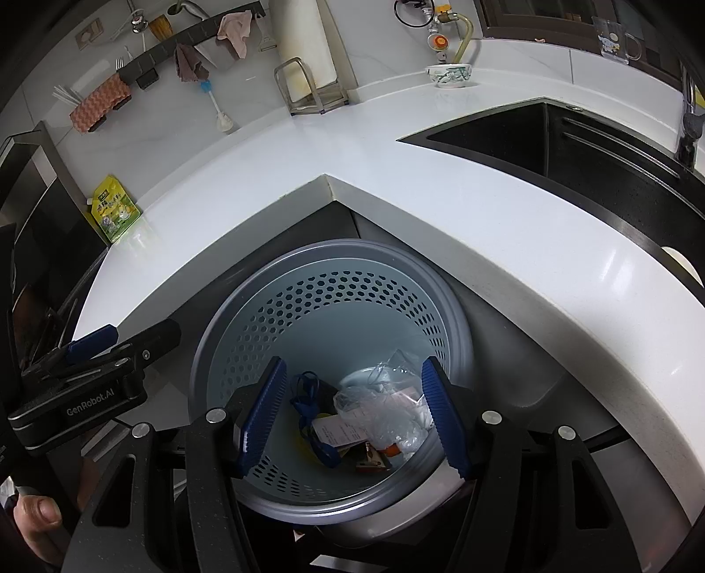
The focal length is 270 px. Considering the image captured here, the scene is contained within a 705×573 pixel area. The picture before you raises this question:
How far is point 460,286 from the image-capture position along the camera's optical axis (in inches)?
8.30

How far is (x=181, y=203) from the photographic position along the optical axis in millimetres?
414

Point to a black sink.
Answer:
[573,146]

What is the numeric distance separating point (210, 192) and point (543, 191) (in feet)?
1.467

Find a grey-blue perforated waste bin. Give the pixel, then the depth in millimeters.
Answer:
(331, 249), 285 millimeters

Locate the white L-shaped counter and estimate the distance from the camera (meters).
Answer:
[485, 212], 0.156 meters

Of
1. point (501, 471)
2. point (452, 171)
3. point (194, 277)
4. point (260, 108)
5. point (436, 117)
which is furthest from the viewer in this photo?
point (260, 108)

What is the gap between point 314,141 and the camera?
0.366 meters

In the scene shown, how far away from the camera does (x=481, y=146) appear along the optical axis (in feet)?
1.005

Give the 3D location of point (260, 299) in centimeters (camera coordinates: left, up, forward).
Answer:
(11.1, 0.1, 30.7)

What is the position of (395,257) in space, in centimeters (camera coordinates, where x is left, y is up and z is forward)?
(-3.8, 4.0, 24.5)

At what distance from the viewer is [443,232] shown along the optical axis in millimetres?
156

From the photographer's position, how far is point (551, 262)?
0.118 m

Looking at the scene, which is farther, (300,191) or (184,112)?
(184,112)

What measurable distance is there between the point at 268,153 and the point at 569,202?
0.448 metres

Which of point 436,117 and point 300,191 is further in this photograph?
point 436,117

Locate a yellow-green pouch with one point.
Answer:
(117, 214)

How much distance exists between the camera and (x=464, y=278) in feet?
0.546

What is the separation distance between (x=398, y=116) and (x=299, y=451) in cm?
52.0

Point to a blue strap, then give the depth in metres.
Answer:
(306, 397), 0.378 metres

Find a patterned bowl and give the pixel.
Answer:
(448, 75)

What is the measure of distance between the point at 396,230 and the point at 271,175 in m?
0.207

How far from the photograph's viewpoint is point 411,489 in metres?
0.135
